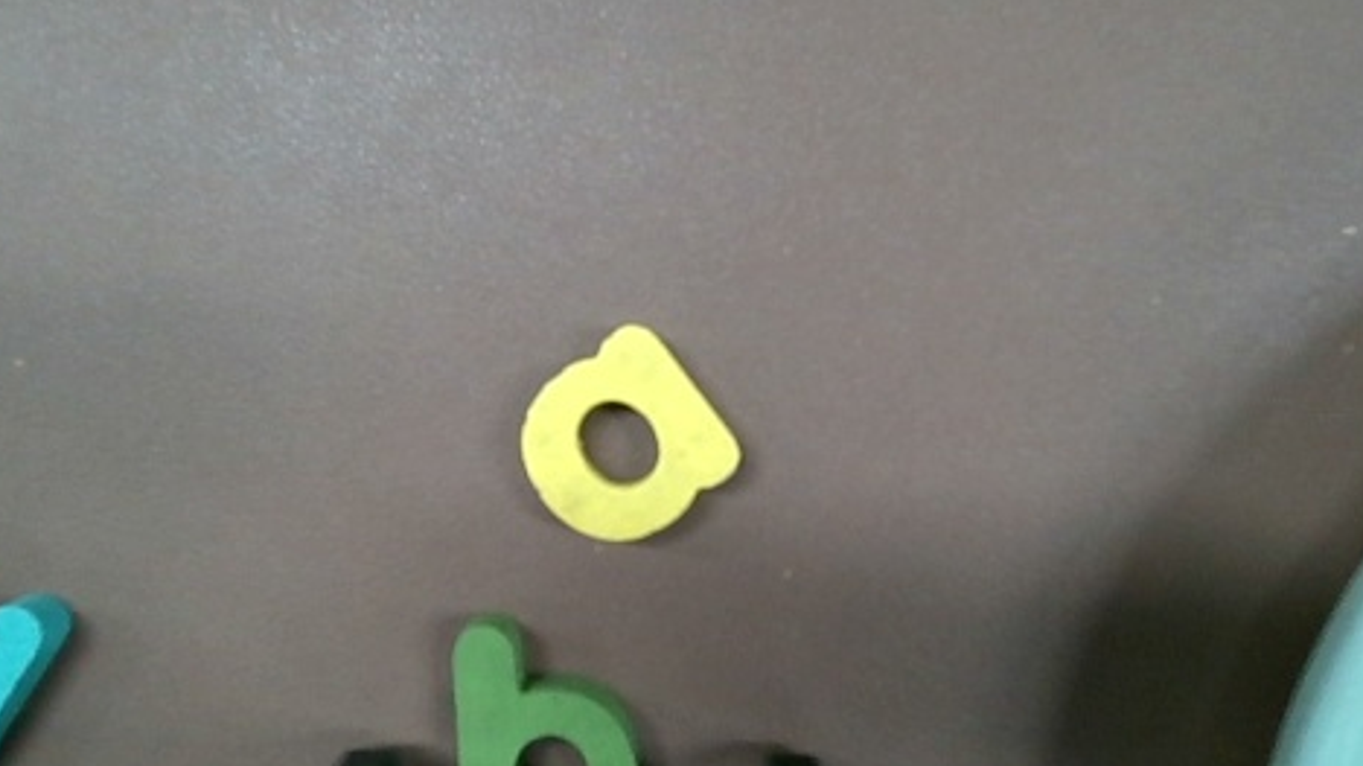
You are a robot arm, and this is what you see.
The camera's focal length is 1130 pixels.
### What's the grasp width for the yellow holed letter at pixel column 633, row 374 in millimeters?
about 26 mm

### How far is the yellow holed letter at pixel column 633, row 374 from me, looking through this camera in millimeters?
about 150 mm

